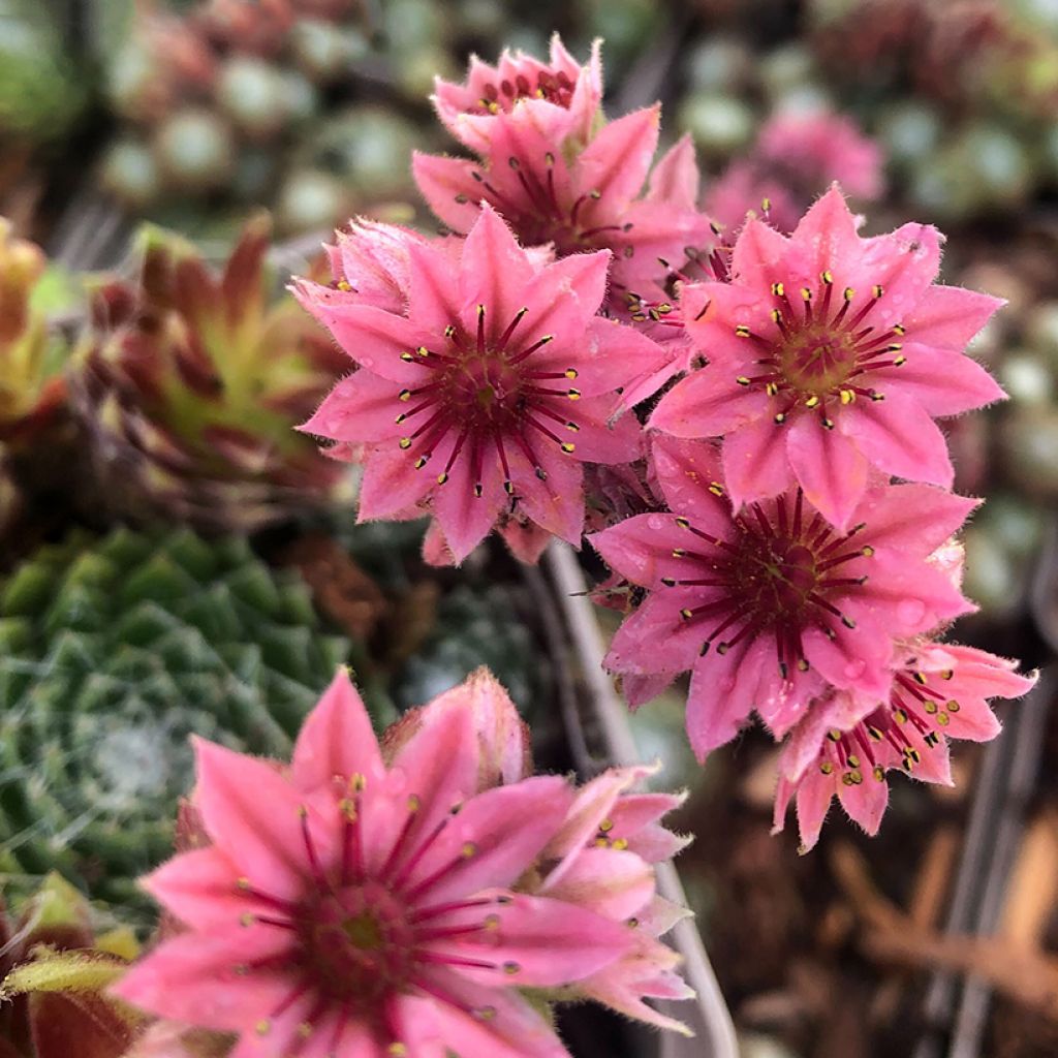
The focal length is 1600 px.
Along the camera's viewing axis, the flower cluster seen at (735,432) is 9.1 cm out.
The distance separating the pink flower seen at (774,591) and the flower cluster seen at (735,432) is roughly 1.1 cm.
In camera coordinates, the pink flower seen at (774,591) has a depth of 9.6 cm.
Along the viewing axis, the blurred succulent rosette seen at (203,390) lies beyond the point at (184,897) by 4.8 cm.
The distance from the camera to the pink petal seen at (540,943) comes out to 8.3 cm.
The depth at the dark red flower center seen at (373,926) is 8.6 cm.
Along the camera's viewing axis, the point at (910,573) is 8.9 cm out.
